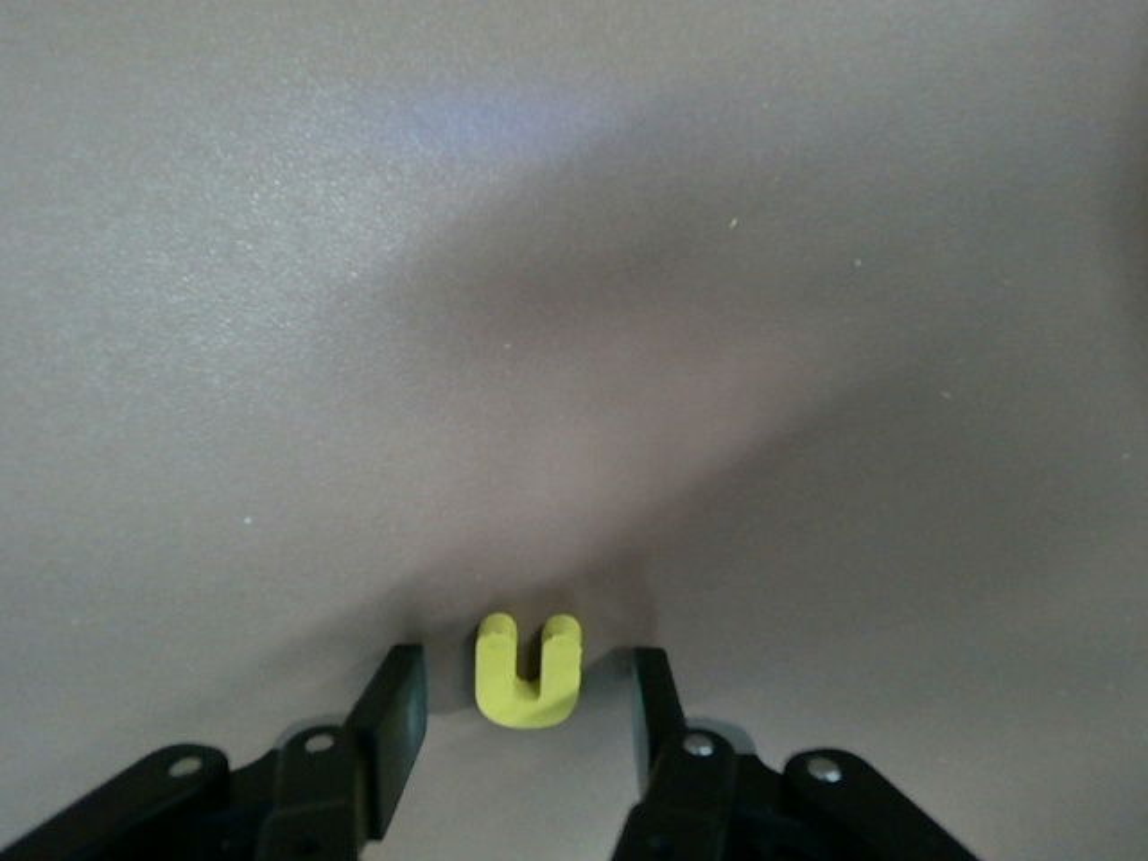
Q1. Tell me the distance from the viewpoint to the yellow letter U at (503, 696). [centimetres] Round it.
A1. 15

